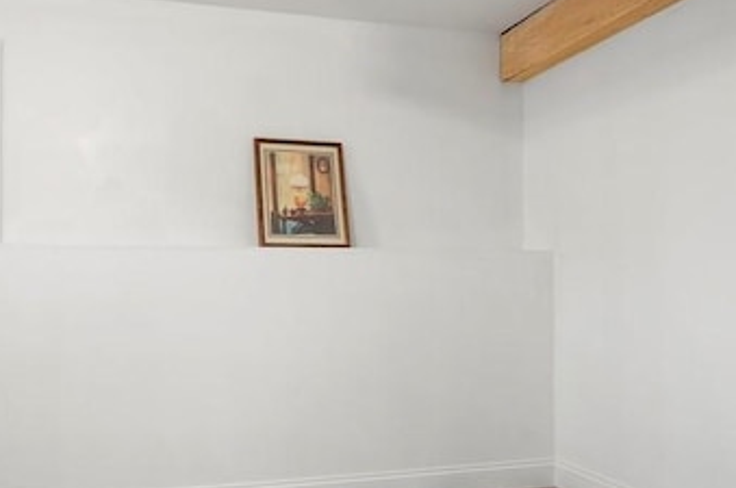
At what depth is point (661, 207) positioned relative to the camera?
268 cm

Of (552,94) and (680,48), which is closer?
(680,48)

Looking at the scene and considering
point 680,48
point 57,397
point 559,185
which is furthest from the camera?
point 559,185

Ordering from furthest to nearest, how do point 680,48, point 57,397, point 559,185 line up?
point 559,185 > point 680,48 > point 57,397

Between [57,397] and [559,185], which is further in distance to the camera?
[559,185]

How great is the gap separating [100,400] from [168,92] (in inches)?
57.2

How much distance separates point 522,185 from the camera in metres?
3.50

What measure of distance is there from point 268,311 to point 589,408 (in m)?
1.58

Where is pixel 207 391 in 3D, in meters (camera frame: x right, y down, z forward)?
(-0.72, 0.65, 2.51)

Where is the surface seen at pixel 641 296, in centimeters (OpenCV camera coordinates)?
(112, 23, 274)

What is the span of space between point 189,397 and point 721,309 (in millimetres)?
2086

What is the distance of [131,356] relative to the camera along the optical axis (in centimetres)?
239

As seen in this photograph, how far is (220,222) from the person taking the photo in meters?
2.82

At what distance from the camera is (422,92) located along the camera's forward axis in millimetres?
3286

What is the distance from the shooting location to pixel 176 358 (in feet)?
8.08

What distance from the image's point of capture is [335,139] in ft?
10.1

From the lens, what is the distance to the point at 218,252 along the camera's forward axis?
2579 millimetres

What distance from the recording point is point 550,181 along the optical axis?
330cm

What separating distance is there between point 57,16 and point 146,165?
0.77 meters

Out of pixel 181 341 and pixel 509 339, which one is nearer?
pixel 181 341

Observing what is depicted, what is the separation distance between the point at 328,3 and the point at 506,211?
1.44m

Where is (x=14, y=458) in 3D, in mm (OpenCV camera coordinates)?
(-1442, 875, 2168)

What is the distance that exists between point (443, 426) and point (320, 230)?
112cm
